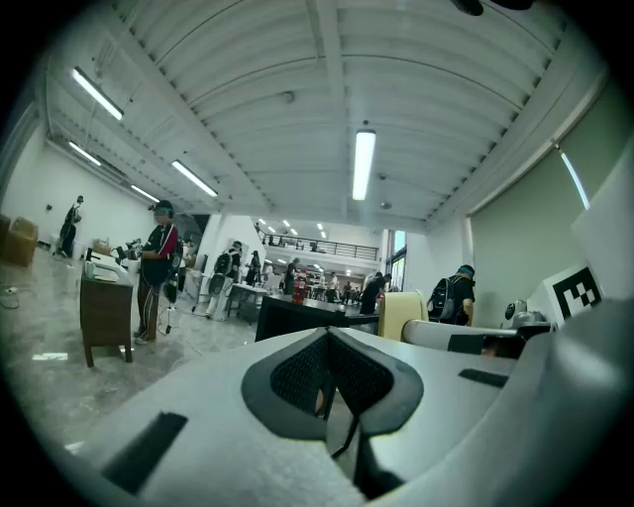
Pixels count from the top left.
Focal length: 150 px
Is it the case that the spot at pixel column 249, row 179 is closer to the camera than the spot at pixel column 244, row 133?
No.

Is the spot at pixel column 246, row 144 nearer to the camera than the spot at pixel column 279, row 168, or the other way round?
spot at pixel column 246, row 144

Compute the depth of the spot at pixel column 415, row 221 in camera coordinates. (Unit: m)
3.18

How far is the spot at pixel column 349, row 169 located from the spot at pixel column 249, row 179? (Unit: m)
1.98

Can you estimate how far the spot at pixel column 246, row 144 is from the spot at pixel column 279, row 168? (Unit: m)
0.70

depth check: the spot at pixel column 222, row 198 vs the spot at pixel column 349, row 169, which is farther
spot at pixel column 222, row 198

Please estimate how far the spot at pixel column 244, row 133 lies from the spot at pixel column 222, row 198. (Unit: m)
2.59

